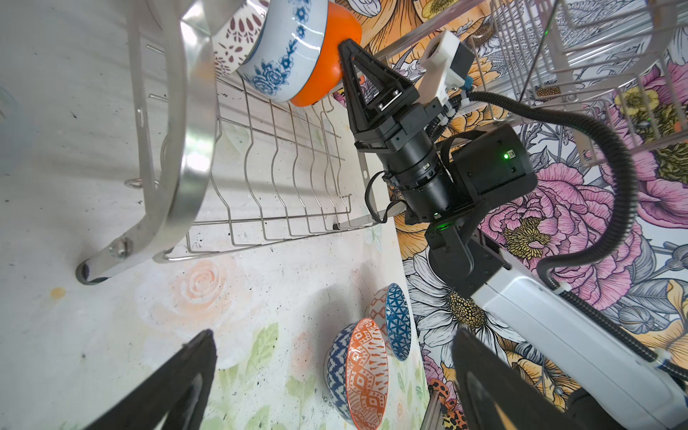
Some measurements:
[request] How much distance separates the camera from the blue floral bowl @ (287, 48)?
(a) 62 cm
(b) 111 cm
(c) 19 cm
(d) 35 cm
[reply] c
[request] For the orange-white geometric bowl @ (364, 372) and point (232, 394), which is farther from the camera?
(a) point (232, 394)
(b) the orange-white geometric bowl @ (364, 372)
[reply] b
[request] Estimate depth: point (62, 127).
(a) 10 cm
(b) 16 cm
(c) 45 cm
(d) 27 cm
[reply] b
[request] How far is point (415, 316) from me, looking through this camera?
(a) 322 cm
(b) 73 cm
(c) 154 cm
[reply] b
[request] whether point (535, 391) is farther from the viewer than point (256, 262)
(a) Yes
(b) No
[reply] b
[request] How much deeper does point (492, 146) sit in the image than point (185, 387)?
(a) 16 cm
(b) 24 cm
[reply] a
